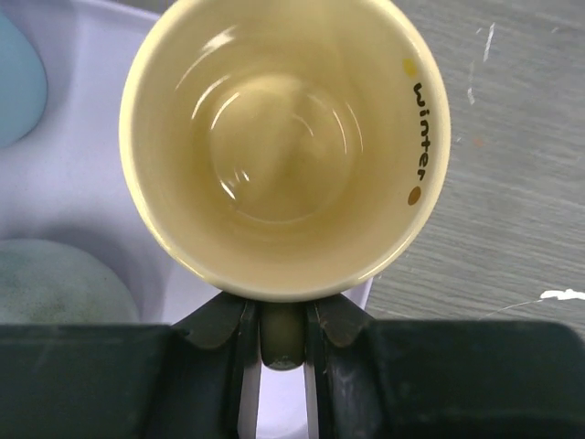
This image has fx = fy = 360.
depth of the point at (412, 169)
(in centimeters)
Roughly 10 cm.

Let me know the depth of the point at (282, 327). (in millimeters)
Around 101 mm.

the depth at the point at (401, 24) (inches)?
About 3 in.

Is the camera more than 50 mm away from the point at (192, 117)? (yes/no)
yes

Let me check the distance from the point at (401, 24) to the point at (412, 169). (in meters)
roughly 0.04 m

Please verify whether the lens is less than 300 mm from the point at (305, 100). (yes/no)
yes

